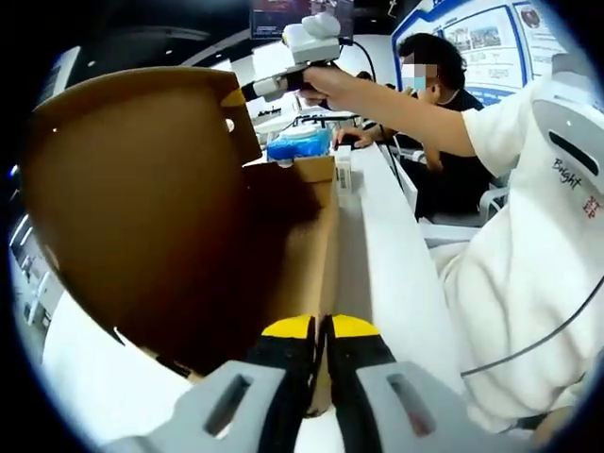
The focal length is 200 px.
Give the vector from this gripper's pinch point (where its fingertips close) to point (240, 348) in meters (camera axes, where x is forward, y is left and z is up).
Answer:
(0.027, 0.069, -0.061)

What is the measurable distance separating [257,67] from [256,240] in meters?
5.068

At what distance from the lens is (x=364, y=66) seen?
316.8cm

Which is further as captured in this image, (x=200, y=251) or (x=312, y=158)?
(x=312, y=158)

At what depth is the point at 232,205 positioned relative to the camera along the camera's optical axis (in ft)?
0.840

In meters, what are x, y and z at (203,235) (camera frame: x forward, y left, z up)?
(0.194, 0.125, -0.007)

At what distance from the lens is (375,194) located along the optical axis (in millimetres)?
350

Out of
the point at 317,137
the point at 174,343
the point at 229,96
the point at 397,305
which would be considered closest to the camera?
the point at 174,343

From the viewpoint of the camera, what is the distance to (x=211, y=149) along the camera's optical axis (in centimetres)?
20.6

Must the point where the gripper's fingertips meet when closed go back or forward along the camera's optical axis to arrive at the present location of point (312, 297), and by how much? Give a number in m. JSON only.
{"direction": "forward", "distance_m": 0.076}

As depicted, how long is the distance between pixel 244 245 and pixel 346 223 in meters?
0.157

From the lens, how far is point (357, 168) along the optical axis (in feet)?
1.520

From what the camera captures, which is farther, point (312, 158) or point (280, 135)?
point (280, 135)

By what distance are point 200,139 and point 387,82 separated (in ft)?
15.724

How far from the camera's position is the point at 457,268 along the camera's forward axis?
0.239 m

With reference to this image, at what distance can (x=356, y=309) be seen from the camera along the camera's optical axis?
0.598 ft

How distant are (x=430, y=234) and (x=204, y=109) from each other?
454mm

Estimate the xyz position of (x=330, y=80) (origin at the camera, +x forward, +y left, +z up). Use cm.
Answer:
(21.0, -1.9, 19.8)

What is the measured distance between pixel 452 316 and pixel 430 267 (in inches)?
3.10

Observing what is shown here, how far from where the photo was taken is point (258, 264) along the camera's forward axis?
250mm

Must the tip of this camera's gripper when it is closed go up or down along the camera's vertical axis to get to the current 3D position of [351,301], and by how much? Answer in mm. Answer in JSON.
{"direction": "down", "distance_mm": 23}

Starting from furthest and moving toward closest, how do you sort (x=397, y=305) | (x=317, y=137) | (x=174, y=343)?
1. (x=317, y=137)
2. (x=397, y=305)
3. (x=174, y=343)

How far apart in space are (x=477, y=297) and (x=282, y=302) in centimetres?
22.4

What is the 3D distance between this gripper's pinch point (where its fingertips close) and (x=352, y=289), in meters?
0.088

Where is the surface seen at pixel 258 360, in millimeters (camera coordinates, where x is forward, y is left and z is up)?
(64, 23, -52)

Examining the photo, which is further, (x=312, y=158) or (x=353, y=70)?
(x=353, y=70)

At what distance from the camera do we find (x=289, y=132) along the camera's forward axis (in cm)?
33.5
